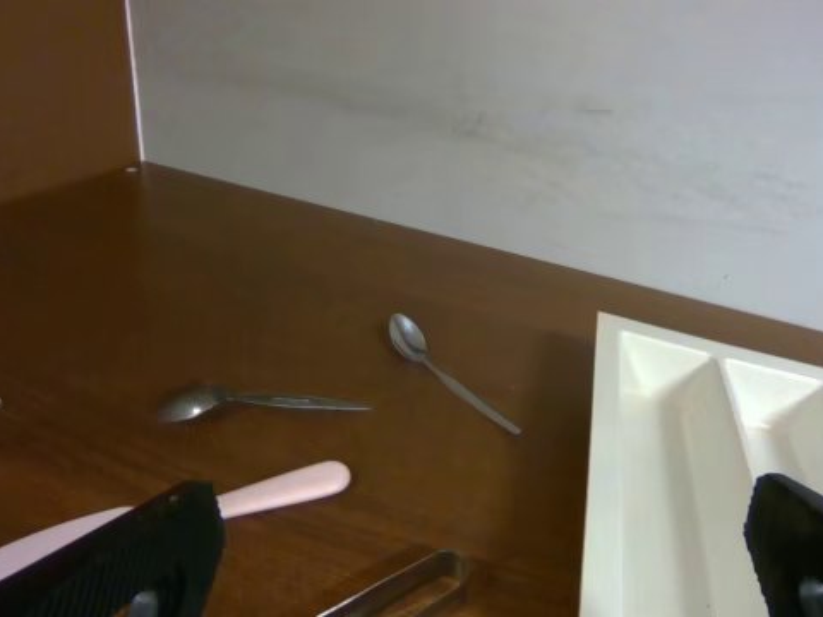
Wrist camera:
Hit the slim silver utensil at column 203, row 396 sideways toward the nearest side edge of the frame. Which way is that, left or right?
left
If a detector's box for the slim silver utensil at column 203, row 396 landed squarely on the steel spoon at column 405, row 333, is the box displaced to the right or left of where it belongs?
right
